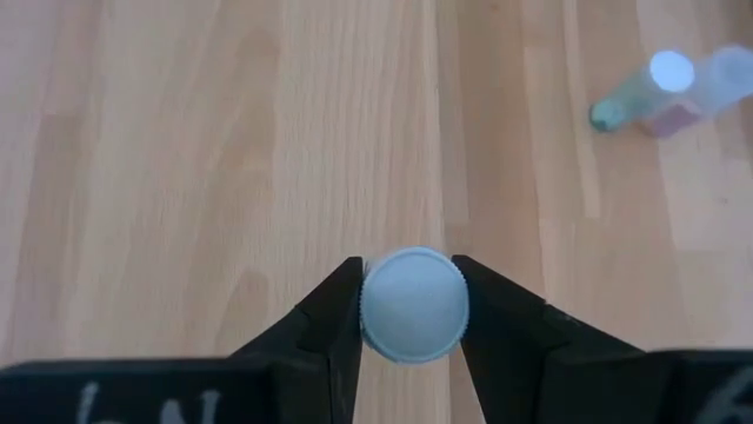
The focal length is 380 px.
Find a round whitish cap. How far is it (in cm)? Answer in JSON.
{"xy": [414, 293], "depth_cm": 8.4}
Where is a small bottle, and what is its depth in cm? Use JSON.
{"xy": [644, 94], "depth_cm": 22.6}
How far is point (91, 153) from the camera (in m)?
0.202
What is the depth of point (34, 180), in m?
0.240
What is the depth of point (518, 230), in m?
0.253
